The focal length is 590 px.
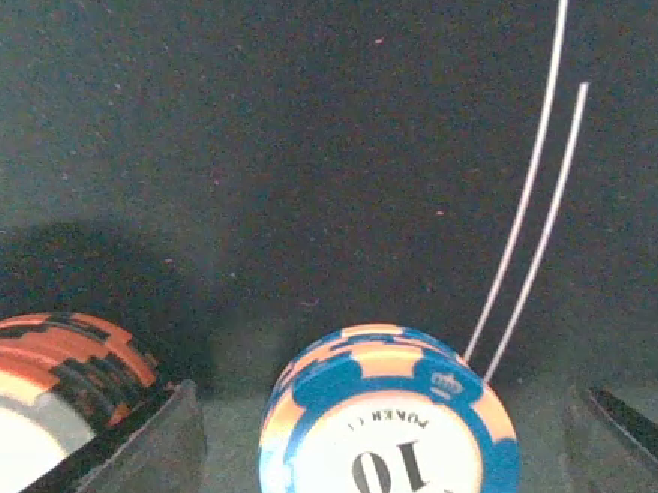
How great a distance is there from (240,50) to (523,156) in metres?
0.049

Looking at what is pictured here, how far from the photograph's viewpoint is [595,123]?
92 millimetres

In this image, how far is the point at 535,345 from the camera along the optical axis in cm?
10.2

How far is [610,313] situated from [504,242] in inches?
0.92

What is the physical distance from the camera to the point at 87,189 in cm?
9.8

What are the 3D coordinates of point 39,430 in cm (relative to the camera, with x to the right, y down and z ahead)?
(-4.0, 2.6, 8.5)

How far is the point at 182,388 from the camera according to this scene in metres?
0.092

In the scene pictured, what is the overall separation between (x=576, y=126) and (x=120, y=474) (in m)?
0.082

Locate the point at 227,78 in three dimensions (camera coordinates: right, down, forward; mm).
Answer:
(-16, -27, 93)

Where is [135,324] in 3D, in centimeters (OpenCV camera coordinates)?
(-3.3, 1.3, 10.4)

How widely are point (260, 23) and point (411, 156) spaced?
0.104 ft

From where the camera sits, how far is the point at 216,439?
109mm

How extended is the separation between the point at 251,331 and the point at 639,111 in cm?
7.4

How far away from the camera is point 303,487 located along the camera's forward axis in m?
0.090

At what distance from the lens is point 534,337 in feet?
0.333

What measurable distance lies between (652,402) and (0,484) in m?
0.107

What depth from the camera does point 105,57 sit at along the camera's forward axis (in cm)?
9.3

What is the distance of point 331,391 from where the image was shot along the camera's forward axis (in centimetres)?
8.8
